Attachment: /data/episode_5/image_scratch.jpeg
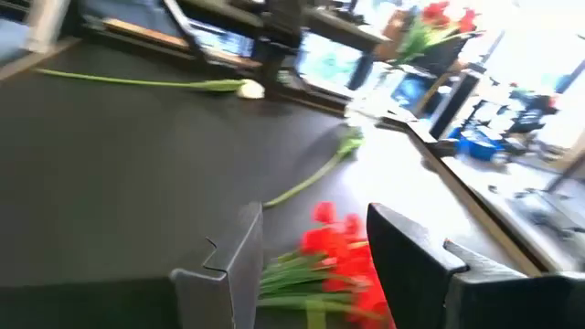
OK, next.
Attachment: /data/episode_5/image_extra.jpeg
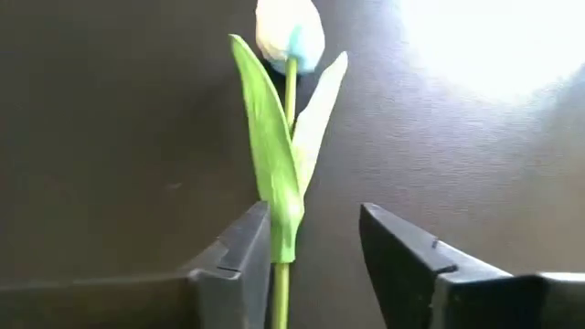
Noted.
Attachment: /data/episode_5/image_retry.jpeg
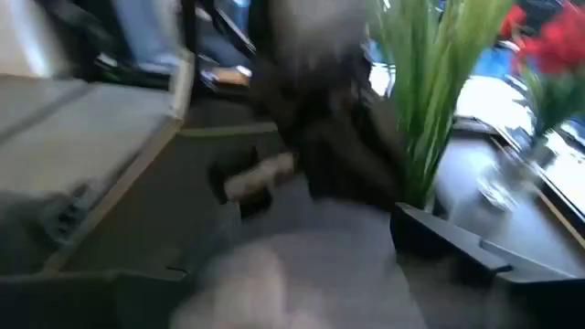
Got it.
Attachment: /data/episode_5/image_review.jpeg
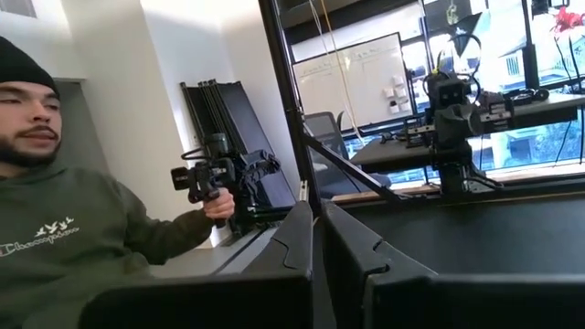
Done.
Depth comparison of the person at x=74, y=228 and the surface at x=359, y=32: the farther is the surface at x=359, y=32.
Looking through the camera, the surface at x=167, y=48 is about 277.7 cm away.
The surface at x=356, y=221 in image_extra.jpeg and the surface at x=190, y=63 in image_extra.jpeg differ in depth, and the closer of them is the surface at x=356, y=221 in image_extra.jpeg.
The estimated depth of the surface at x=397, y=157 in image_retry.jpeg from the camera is 16.4 cm.
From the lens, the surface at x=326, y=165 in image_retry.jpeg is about 17.1 cm away.
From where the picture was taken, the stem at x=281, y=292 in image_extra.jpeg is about 10.3 cm away.
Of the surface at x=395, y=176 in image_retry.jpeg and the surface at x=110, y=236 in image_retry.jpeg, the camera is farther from the surface at x=110, y=236 in image_retry.jpeg.
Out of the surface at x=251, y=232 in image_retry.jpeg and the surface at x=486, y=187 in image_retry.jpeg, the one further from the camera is the surface at x=486, y=187 in image_retry.jpeg.
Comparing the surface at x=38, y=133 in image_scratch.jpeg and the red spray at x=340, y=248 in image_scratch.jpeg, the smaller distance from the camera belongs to the red spray at x=340, y=248 in image_scratch.jpeg.
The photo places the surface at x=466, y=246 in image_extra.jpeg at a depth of 11.9 cm.
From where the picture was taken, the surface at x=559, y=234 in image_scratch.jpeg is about 267.3 cm away.
